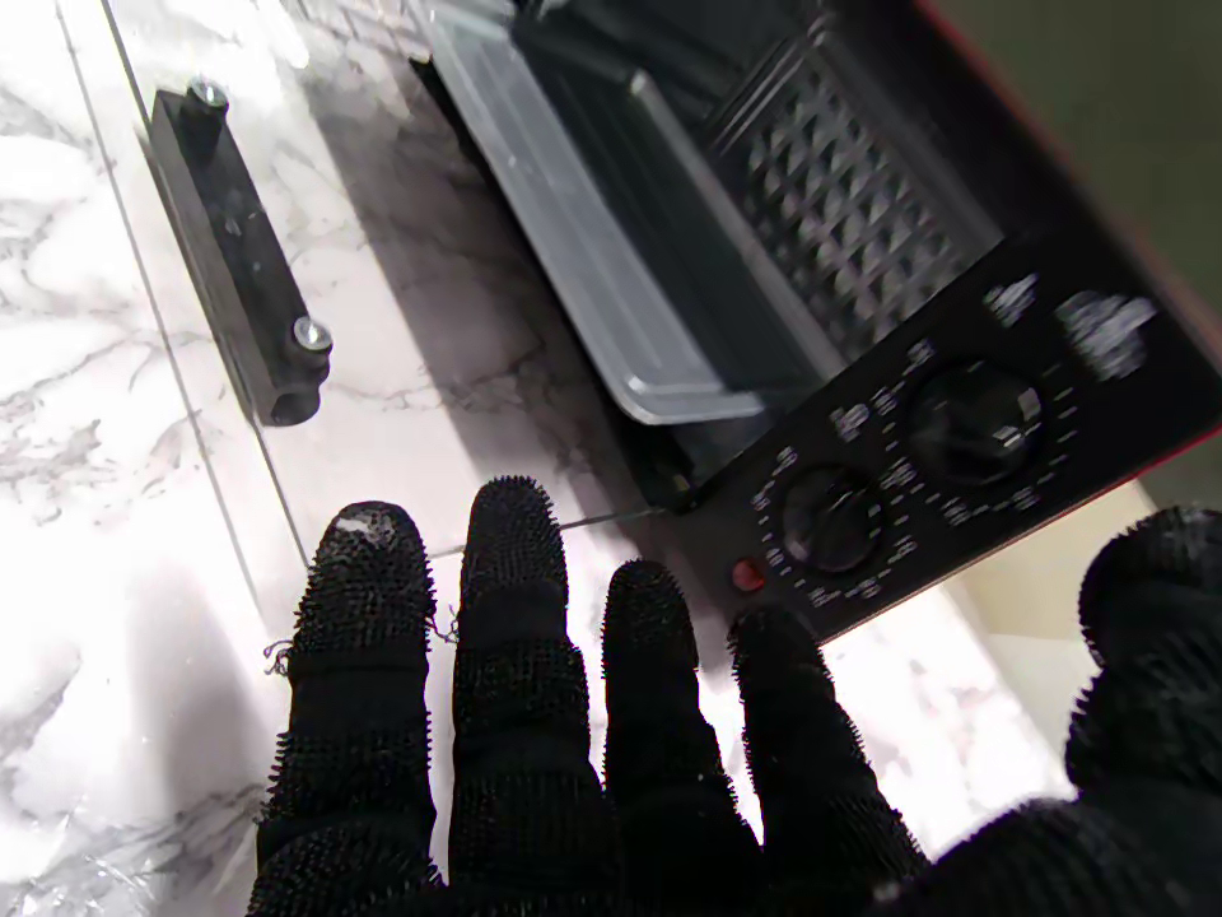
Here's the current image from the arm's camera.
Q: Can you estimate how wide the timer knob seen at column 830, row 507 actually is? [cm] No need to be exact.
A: It measures about 4 cm.
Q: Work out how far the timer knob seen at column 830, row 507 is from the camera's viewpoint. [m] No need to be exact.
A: Maybe 0.24 m.
